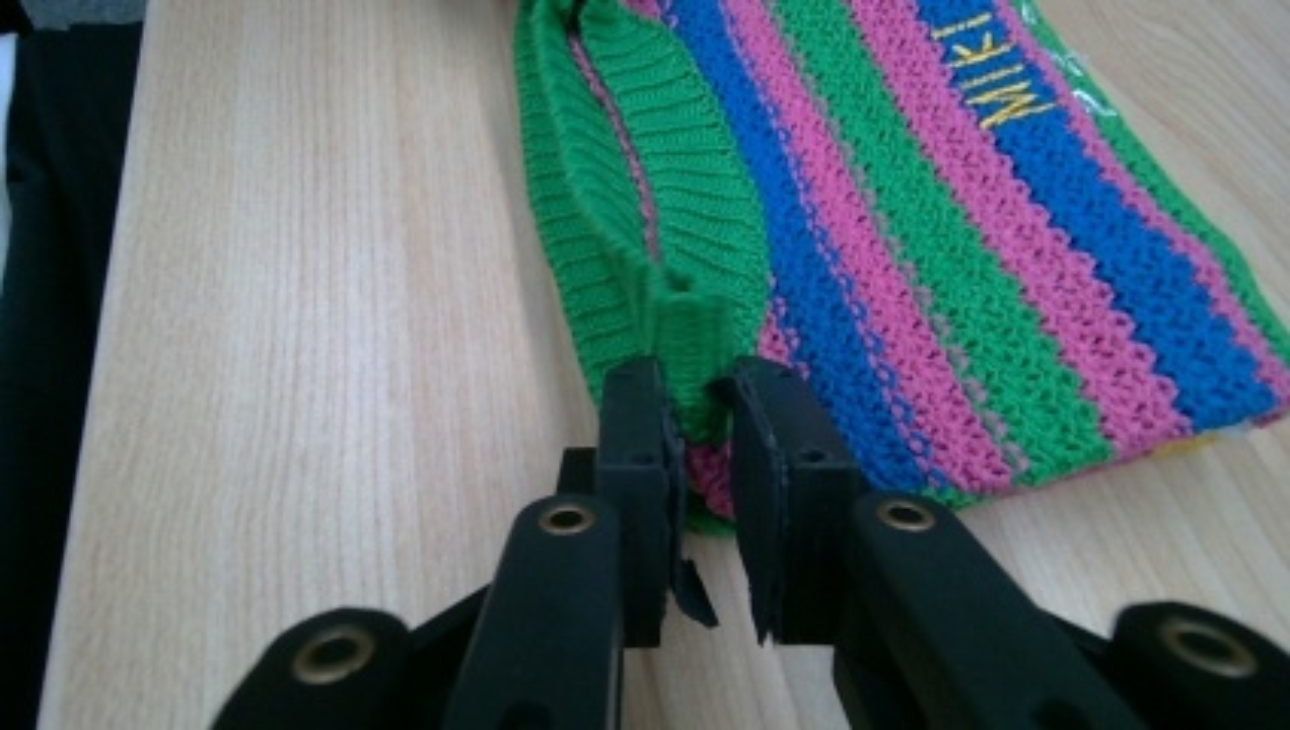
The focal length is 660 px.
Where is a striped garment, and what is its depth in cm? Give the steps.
Position in the image: (853, 193)
Endpoints: (550, 259), (1222, 234)
Size in pixels = √((1222 − 550)² + (259 − 234)²) = 672 px
Real size ≈ 12.7 cm
Depth = focal length × real size ÷ size in pixels = 660 × 12.7 ÷ 672 = 12.5 cm
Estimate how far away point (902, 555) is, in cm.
6.3
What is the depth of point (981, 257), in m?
0.128
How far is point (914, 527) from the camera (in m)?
0.068
